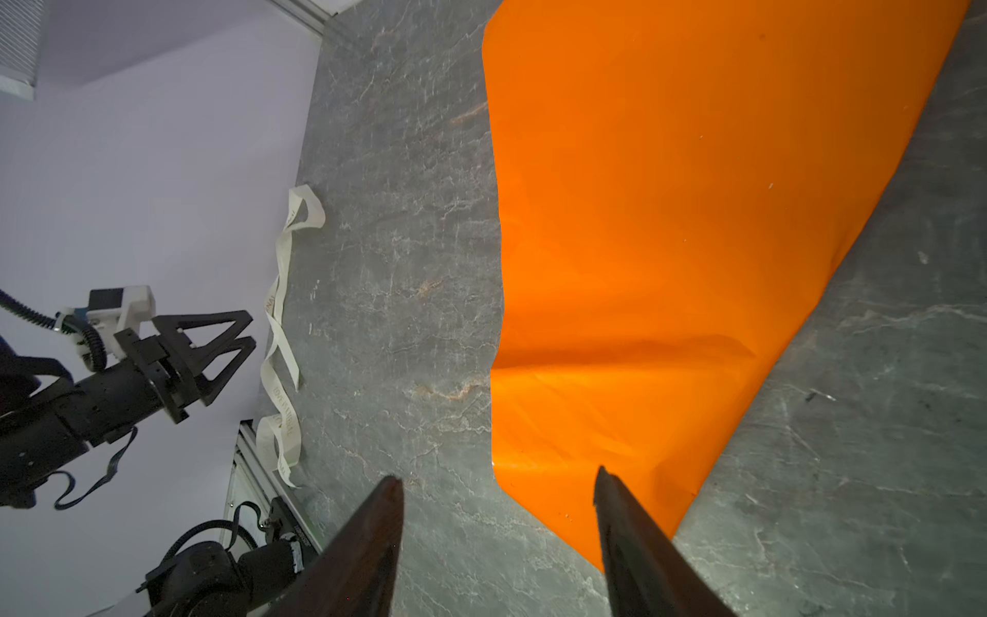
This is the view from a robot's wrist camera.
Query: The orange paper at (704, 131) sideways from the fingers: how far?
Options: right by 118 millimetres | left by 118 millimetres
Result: right by 118 millimetres
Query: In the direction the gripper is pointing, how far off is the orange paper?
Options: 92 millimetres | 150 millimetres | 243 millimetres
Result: 150 millimetres
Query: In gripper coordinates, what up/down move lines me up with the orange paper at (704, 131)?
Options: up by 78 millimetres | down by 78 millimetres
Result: up by 78 millimetres
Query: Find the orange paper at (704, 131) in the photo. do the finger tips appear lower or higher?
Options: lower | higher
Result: lower
